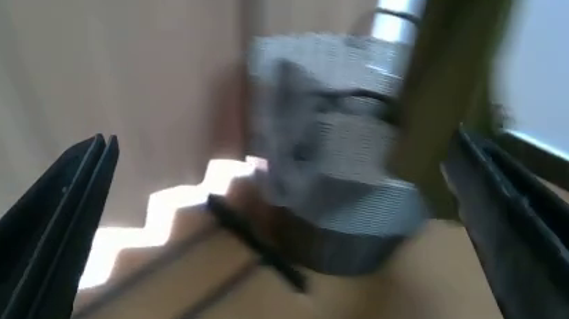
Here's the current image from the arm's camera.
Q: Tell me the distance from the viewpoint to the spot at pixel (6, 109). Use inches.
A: I'd say 29.5 inches.
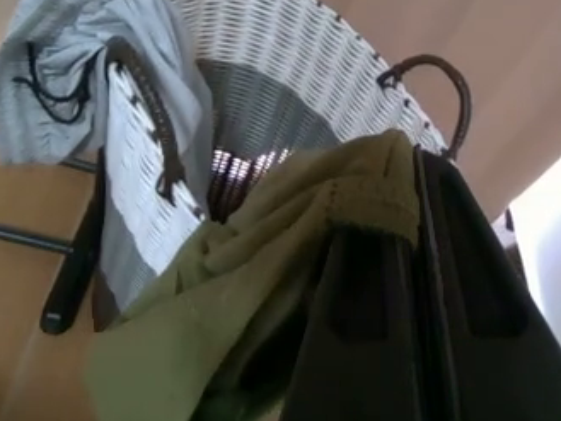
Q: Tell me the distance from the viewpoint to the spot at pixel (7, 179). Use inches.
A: I'd say 37.8 inches.
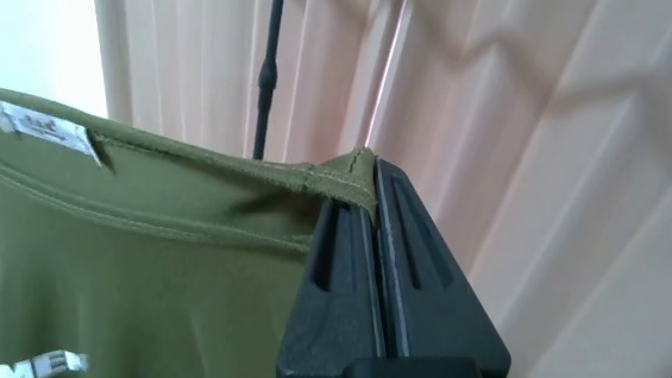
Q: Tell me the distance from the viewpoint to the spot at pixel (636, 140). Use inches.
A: I'd say 20.1 inches.
